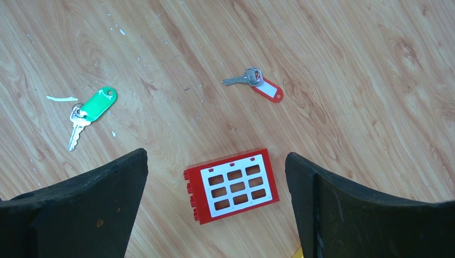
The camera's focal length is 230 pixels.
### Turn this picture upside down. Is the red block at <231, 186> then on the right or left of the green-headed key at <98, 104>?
Left

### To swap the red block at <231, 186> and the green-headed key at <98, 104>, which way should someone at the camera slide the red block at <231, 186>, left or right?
Left

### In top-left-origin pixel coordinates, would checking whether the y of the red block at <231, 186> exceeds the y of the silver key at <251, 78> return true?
Yes

